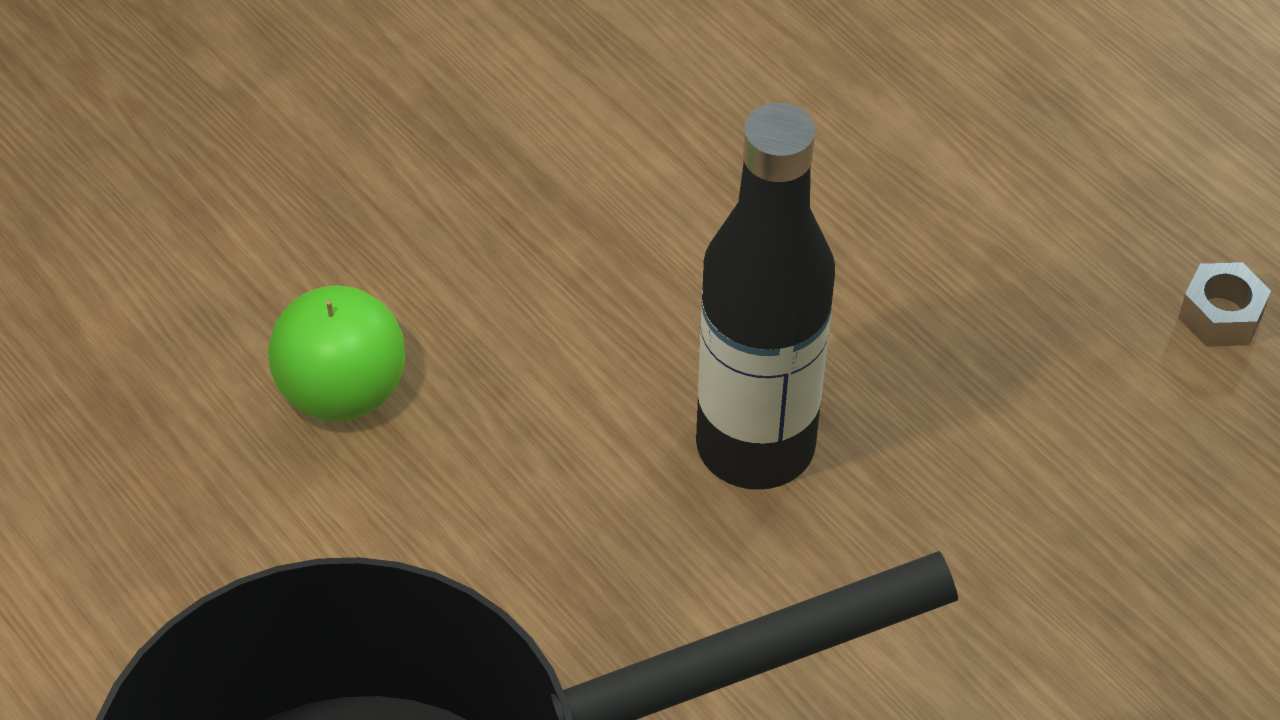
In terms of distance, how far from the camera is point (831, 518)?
1206 millimetres

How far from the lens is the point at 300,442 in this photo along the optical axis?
1231 millimetres

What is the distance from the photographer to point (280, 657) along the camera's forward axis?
1.102m

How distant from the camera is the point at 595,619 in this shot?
1.172 m

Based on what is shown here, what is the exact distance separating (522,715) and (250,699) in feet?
0.417

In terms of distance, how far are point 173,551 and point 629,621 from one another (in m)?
0.223

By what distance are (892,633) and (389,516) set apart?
25.0 centimetres

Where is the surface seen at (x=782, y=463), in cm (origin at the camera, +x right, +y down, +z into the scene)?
(6.9, 5.0, 120.2)

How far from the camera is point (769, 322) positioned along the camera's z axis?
110.8 cm

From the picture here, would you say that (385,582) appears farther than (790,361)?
No

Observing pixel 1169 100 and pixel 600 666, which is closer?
pixel 600 666

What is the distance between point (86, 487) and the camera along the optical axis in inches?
47.81

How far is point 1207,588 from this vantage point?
1.184 meters

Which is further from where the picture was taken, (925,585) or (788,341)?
(788,341)

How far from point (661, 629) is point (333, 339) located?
0.211 meters

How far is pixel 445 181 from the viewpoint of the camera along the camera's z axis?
1.334 metres

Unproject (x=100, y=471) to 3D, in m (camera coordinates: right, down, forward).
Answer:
(-0.266, 0.055, 1.220)

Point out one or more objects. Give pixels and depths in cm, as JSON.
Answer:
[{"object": "nut", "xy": [1231, 289], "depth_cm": 128.1}]
